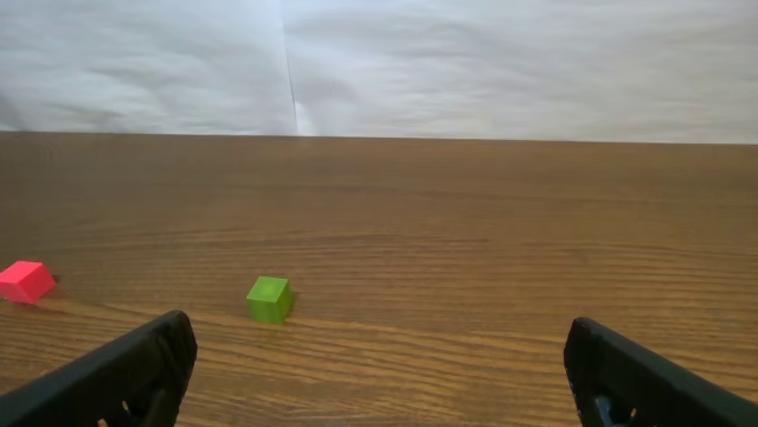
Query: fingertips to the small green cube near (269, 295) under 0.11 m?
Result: no
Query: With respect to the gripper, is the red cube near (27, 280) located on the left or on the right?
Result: left
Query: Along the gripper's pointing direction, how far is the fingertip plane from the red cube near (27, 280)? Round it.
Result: about 20 cm
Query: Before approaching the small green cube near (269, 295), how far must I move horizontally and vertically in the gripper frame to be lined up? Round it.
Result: 9 cm left; 13 cm down
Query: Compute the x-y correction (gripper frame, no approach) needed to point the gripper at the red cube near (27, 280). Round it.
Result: 32 cm left; 14 cm down
